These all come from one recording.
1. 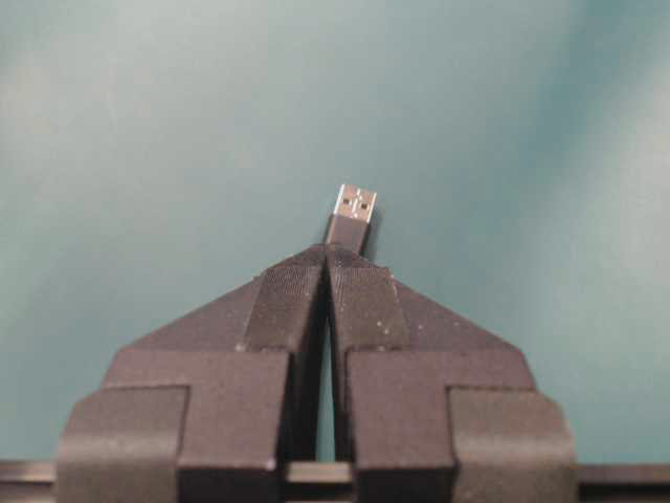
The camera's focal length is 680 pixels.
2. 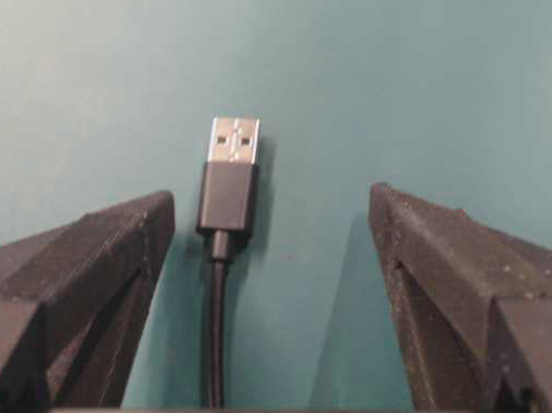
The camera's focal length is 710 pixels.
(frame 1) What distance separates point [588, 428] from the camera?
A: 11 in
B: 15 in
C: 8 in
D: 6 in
C
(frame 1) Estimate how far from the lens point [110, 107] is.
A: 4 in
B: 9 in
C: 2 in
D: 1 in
B
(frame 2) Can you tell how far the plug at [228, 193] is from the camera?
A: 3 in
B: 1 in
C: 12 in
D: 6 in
D
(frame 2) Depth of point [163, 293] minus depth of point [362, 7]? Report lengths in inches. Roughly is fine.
-1 in
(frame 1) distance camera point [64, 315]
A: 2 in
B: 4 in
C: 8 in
C
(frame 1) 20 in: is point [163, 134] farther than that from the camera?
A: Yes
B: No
B
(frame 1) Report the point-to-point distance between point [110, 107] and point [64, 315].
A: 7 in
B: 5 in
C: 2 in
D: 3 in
D
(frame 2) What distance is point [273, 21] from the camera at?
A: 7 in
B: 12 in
A
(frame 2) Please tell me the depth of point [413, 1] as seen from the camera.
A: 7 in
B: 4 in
A
